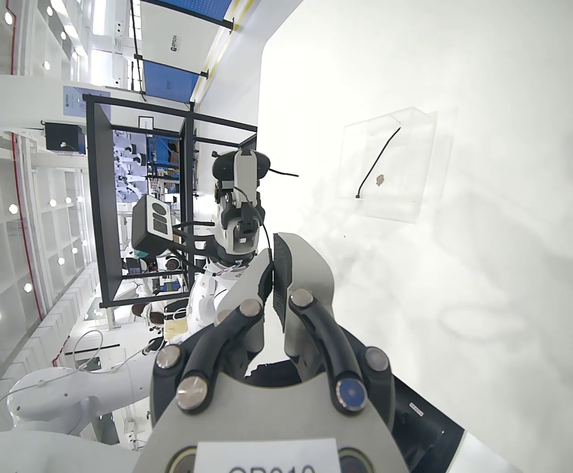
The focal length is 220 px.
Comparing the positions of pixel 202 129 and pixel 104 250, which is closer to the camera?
pixel 104 250

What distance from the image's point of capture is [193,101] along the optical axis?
432.6cm

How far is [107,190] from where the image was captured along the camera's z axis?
2.982ft

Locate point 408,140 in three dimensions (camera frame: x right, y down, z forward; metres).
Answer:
(0.149, -0.116, 0.246)

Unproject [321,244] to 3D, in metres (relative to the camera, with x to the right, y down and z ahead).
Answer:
(0.069, 0.013, 0.392)

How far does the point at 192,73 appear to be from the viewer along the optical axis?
11.860 feet

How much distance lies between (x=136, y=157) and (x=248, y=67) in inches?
117.24

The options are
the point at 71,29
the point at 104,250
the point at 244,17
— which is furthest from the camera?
the point at 71,29

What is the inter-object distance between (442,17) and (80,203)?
5.923m

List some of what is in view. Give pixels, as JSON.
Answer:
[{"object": "clear plastic tray", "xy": [403, 205]}, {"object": "spare black zip tie", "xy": [371, 169]}]

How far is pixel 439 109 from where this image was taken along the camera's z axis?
0.705 feet

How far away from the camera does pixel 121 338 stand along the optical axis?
10.935 ft

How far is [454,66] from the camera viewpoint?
7.79 inches

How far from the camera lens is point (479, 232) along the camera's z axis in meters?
0.192

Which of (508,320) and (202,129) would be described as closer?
(508,320)

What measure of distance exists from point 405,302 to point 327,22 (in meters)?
0.477

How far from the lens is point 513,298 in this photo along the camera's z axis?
0.170 meters

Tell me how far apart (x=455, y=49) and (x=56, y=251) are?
18.198ft
